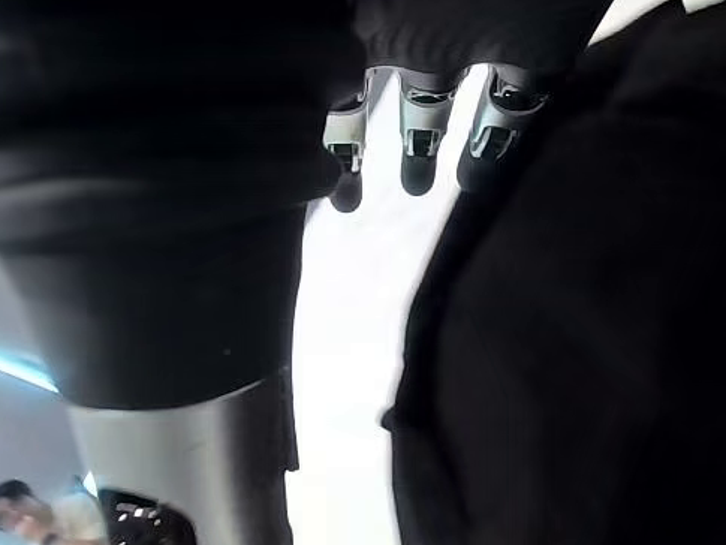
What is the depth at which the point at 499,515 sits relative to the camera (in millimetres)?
102

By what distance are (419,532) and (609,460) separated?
0.066 m

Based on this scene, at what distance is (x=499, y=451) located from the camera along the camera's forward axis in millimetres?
109

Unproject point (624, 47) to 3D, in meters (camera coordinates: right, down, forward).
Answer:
(0.087, -0.074, 0.154)

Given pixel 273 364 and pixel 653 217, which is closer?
pixel 273 364

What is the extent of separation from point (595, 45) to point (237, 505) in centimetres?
16.9

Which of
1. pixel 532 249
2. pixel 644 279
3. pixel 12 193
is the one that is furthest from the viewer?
pixel 532 249

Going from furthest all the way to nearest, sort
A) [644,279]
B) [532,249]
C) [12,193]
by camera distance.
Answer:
[532,249] > [644,279] > [12,193]

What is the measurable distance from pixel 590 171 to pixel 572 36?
0.052m

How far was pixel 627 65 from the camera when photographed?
14.7 cm

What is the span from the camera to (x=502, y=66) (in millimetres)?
111

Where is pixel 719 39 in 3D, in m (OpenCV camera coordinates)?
(0.119, -0.078, 0.155)

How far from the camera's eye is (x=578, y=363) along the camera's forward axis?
0.095 metres

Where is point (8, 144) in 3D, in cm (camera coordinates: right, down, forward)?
(-3.5, -1.3, 4.5)

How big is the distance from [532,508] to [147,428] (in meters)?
0.078

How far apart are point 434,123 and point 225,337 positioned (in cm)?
9.8

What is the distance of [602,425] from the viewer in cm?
8.3

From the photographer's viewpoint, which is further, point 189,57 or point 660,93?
point 660,93

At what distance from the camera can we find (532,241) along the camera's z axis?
0.431 feet

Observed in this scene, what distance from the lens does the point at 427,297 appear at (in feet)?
0.491

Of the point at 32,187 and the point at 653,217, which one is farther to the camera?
the point at 653,217

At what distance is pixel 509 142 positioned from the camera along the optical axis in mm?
137

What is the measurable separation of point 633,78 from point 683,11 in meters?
0.053
